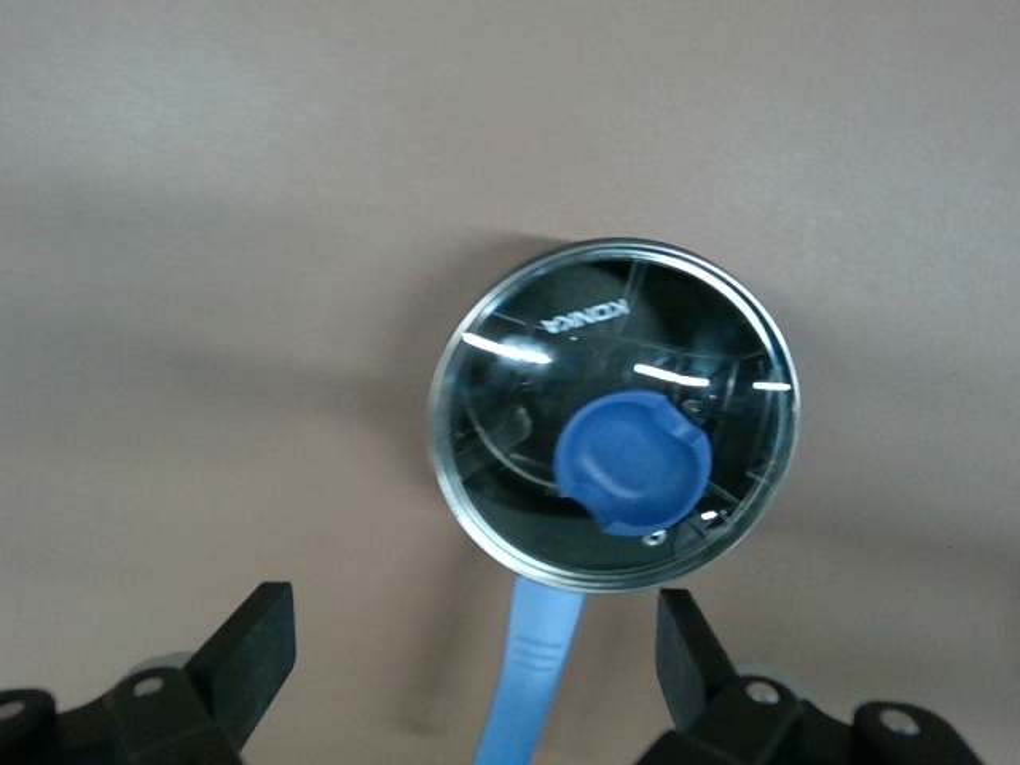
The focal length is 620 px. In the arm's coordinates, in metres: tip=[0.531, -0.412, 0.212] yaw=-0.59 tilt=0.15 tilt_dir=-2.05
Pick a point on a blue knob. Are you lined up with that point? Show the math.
Blue knob: at (631, 461)
Where the gripper would land: (489, 440)
Gap right in the picture: about 0.057 m
Gap up in the picture: about 0.013 m (measured in the arm's xy plane; from this camera angle, the point appears below the landing spot)
Picture right, in the arm's axes = (cos(yaw), sin(yaw)) = (cos(-0.59), sin(-0.59)) = (0.831, -0.556)
Picture up, in the arm's axes = (-sin(yaw), cos(yaw)) = (0.556, 0.831)
Move = gap right * picture right + gap up * picture up = 0.057 * (0.831, -0.556) + 0.013 * (0.556, 0.831) = (0.055, -0.021) m
Goal = tip + move = (0.531, -0.412) + (0.055, -0.021) = (0.586, -0.433) m
Distance to move = sqrt(0.055^2 + (-0.021)^2) = 0.059 m
Lined up (within 0.02 m)? 0.059 >= 0.02, so no
